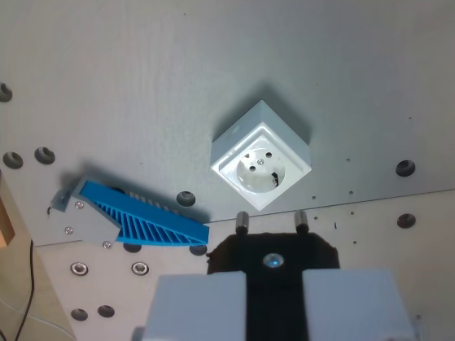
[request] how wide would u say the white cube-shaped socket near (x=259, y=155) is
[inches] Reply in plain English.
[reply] The white cube-shaped socket near (x=259, y=155) is roughly 2.9 inches across.
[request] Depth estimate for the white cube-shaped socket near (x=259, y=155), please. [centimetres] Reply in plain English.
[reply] Along the camera's viewing axis, the white cube-shaped socket near (x=259, y=155) is 41.4 centimetres out.
